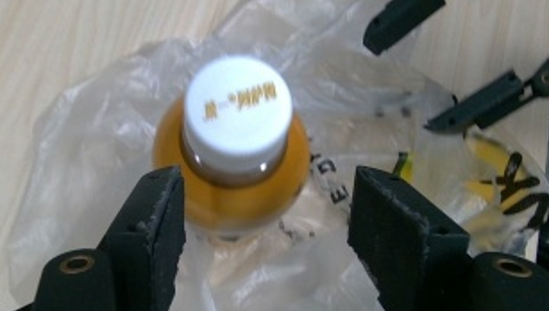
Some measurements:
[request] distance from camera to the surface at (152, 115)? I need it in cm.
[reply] 23.9 centimetres
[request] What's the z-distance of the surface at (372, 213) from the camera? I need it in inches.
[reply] 3.7 inches
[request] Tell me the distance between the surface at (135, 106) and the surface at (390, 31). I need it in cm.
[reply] 15.0 centimetres
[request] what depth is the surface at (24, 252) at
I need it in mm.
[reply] 205 millimetres
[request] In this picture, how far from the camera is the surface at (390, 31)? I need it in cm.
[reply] 20.6 centimetres
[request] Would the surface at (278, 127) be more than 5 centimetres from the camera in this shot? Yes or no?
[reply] yes
